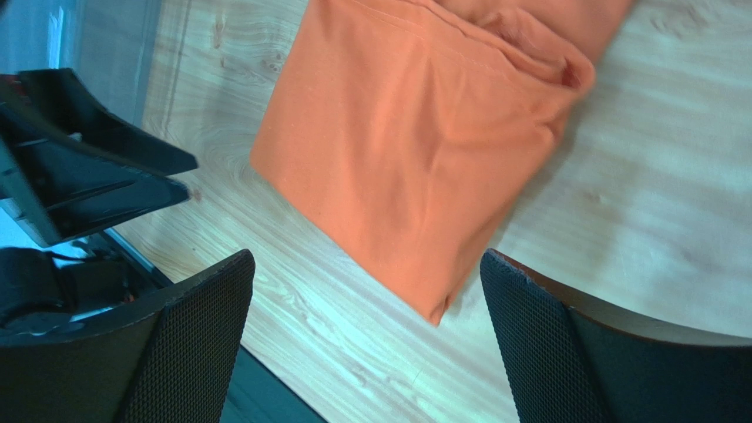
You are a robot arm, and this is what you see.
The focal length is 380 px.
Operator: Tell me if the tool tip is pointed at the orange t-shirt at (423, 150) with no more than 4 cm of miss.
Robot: no
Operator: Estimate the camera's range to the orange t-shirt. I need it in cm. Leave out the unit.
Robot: 24.6
